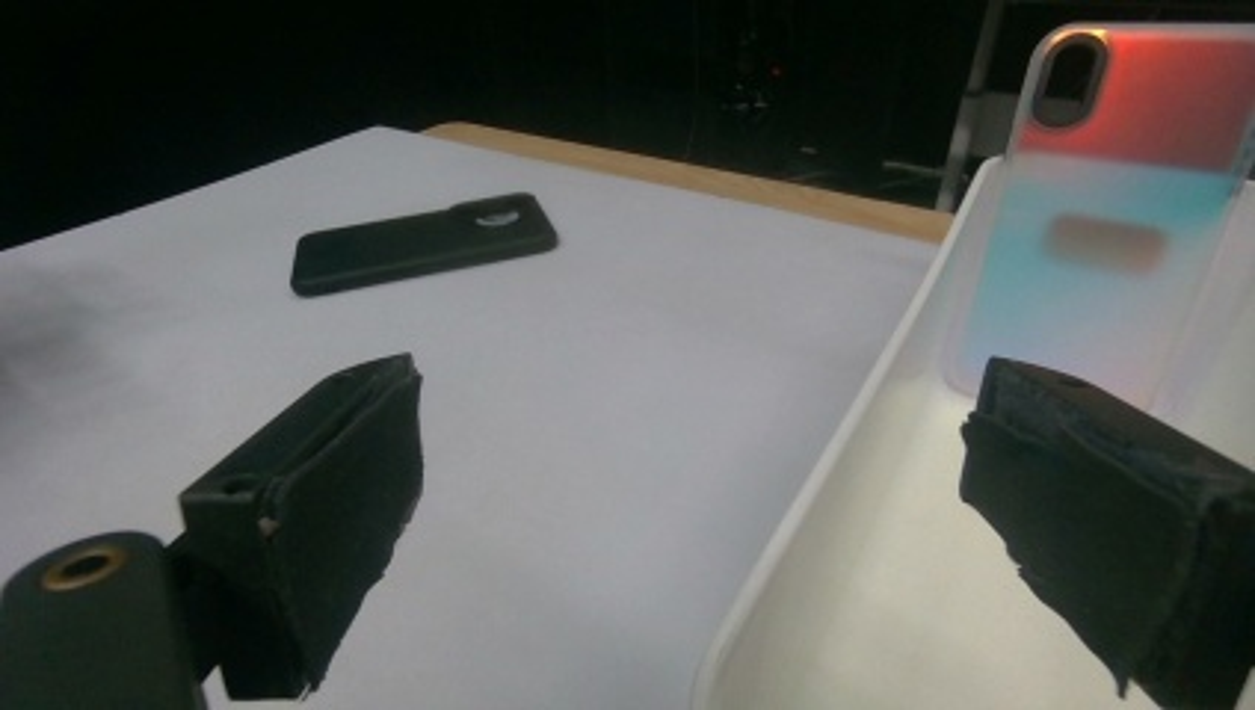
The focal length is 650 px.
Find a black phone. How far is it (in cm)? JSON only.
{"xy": [421, 241], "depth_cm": 41.7}
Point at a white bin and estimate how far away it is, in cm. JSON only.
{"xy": [827, 489], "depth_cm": 12.0}
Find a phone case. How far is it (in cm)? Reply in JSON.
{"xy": [1114, 208], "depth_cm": 24.1}
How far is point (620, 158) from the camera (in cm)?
60.7
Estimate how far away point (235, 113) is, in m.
1.070
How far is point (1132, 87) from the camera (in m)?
0.227
